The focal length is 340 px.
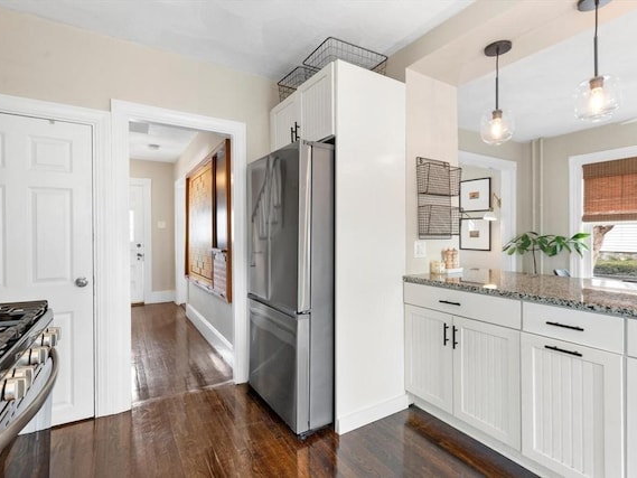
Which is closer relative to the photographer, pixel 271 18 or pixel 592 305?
pixel 592 305

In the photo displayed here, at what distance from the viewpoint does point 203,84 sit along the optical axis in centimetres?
260

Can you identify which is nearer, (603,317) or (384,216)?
(603,317)

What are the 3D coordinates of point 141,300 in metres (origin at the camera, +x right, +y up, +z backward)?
(-3.05, -1.06, -5.79)

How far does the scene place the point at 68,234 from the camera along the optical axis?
2.15 meters

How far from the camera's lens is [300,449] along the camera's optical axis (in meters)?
1.92

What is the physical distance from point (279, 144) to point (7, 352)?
7.30 ft

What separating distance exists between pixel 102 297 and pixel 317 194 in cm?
158

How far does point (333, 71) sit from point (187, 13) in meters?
0.95

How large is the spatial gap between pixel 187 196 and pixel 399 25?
3915mm

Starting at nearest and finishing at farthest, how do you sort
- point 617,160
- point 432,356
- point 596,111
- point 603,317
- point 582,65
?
point 603,317, point 596,111, point 432,356, point 582,65, point 617,160

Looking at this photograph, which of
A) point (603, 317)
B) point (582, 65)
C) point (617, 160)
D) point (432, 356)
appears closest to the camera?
point (603, 317)

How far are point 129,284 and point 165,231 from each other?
398 cm

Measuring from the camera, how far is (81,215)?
2.17m

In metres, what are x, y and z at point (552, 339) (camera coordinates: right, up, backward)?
(1.06, -0.46, -1.60)

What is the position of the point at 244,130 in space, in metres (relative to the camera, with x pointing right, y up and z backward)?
(-0.60, 0.88, -2.75)

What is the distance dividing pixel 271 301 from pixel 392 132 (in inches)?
54.8

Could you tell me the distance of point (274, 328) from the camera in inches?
88.7

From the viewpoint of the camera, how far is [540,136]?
4.63m

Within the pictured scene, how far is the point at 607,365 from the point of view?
142cm

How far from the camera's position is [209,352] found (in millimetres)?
3508

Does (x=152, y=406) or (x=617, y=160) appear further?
(x=617, y=160)

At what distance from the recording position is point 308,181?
2.00m
